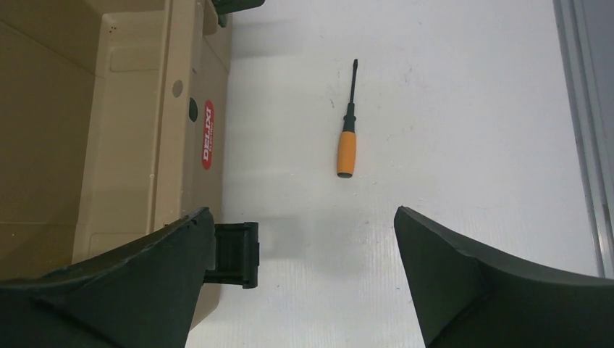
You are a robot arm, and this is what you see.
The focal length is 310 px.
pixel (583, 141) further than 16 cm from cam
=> Yes
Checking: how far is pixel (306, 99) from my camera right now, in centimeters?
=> About 41.1 cm
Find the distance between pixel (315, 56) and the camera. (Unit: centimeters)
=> About 42.0 cm
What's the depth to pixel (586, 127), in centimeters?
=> About 37.0 cm
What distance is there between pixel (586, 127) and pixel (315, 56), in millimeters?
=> About 344 mm
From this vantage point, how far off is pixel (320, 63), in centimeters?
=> About 41.8 cm
